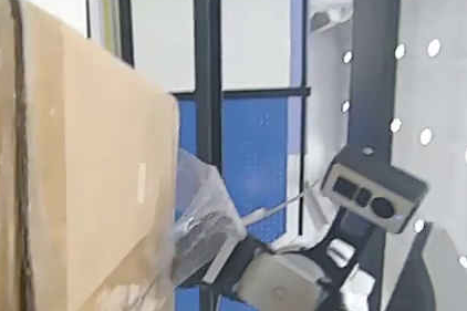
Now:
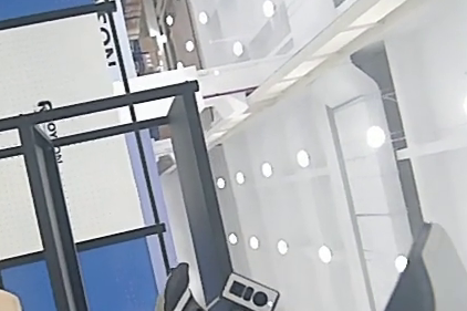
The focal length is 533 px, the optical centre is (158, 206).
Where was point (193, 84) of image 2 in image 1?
out of view
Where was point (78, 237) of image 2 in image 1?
[225, 84]
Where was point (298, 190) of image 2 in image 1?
[463, 78]
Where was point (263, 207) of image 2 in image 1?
[417, 89]
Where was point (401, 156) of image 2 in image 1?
out of view
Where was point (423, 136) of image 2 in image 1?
out of view
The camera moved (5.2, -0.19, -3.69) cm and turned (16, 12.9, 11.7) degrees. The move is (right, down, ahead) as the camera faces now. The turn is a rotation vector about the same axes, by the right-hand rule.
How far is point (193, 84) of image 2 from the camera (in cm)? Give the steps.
Match in image 1: out of view, so can't triangulate
Depth ≈ 108.4 cm
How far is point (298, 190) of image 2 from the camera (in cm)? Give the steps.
Match in image 1: (463, 78)
Lens distortion: too large to triangulate
Depth ≈ 695.8 cm
